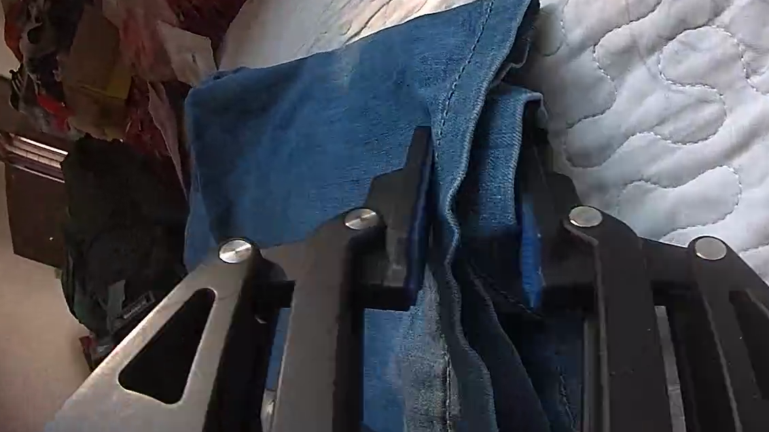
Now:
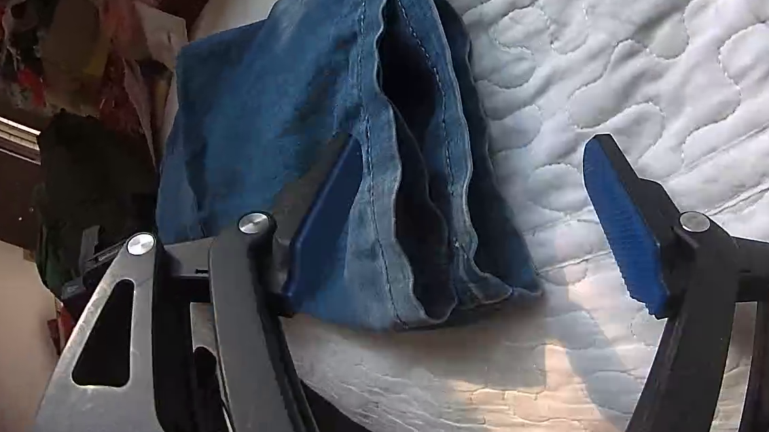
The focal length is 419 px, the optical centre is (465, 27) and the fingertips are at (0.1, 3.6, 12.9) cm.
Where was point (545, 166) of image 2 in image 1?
[750, 250]
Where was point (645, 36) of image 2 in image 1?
out of view
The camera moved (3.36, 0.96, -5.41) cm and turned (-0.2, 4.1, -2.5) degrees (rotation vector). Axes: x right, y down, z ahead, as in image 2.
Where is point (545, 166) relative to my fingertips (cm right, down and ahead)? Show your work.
Same point in image 1: (750, 250)
Lens distortion: too large to triangulate
Estimated depth: about 13.0 cm
Right of the camera: about 2.6 cm
Down from the camera: about 4.6 cm
Offset = (right, down, depth) - fingertips = (2.6, 4.6, 13.0) - (0.1, 3.6, 12.9) = (2.5, 1.0, 0.1) cm
Is that point where the fingertips would close? maybe
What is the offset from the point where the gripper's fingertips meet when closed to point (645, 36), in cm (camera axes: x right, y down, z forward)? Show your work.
Same point in image 1: out of view, so can't triangulate
Estimated depth: about 11.9 cm
Right of the camera: about 5.5 cm
Down from the camera: about 0.3 cm
Offset = (right, down, depth) - fingertips = (5.5, 0.3, 11.9) - (0.1, 3.6, 12.9) = (5.4, -3.3, -1.0) cm
Is that point where the fingertips would close? no
